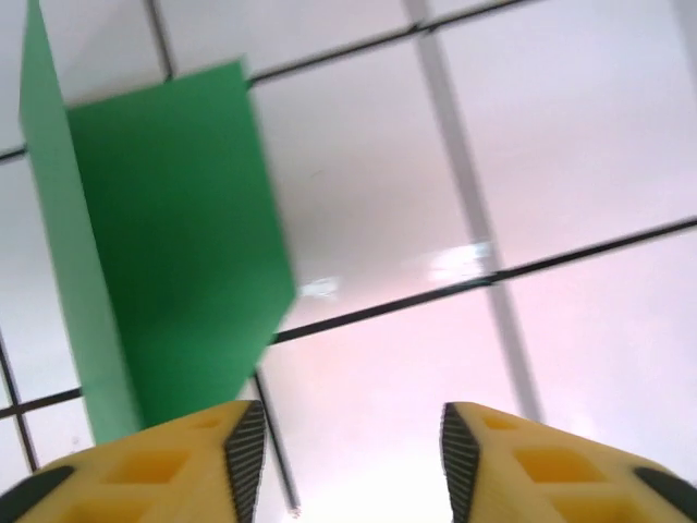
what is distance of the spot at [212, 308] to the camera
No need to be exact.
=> Approximately 17 cm.
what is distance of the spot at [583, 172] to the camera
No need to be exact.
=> Approximately 16 cm.
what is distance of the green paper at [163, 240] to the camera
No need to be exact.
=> Approximately 17 cm.
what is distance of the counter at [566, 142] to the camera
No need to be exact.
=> Approximately 16 cm.
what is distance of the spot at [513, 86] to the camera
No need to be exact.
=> Approximately 16 cm.
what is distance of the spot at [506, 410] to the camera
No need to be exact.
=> Approximately 17 cm.
